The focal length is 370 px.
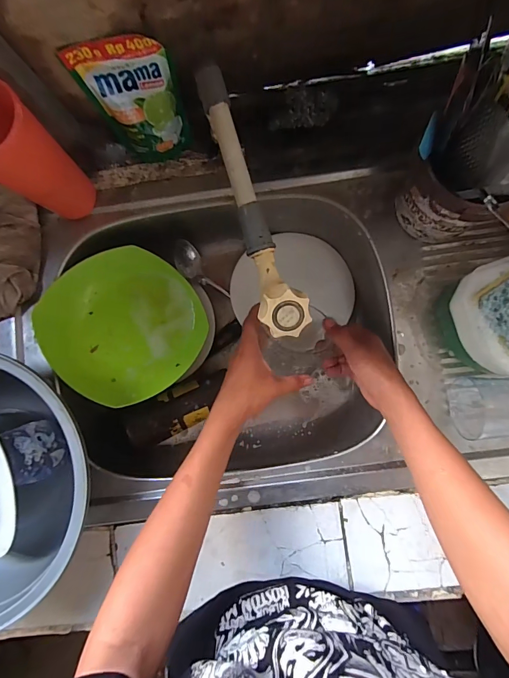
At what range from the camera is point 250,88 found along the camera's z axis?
0.500m

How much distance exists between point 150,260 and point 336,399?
0.363 m

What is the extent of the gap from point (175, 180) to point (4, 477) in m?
0.431

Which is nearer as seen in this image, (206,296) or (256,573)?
(256,573)

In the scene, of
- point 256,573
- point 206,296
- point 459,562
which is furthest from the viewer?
point 206,296

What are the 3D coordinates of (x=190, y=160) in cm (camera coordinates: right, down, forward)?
(-9.2, -25.9, 53.5)

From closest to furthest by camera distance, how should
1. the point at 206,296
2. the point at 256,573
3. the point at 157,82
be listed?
1. the point at 157,82
2. the point at 256,573
3. the point at 206,296

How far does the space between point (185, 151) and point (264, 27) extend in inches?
7.35

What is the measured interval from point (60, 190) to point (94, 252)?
10.3 cm

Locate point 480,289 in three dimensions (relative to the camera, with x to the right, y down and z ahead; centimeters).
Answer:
(27.5, -6.0, 45.0)

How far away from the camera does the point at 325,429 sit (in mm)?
576

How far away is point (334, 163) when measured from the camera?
1.673 feet

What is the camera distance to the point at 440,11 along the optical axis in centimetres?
43.9

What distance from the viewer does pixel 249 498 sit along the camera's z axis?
18.98 inches

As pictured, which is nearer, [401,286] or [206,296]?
[401,286]

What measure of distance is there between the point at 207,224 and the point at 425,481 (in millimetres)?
482

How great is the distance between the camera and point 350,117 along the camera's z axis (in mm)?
489

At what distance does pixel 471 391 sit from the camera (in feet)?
1.561

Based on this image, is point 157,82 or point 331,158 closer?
point 157,82

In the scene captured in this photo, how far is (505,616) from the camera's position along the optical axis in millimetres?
294

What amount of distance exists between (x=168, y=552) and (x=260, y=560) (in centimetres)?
18.4

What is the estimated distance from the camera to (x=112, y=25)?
1.202 feet

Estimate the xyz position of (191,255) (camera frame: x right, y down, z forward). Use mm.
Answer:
(-100, -133, 591)
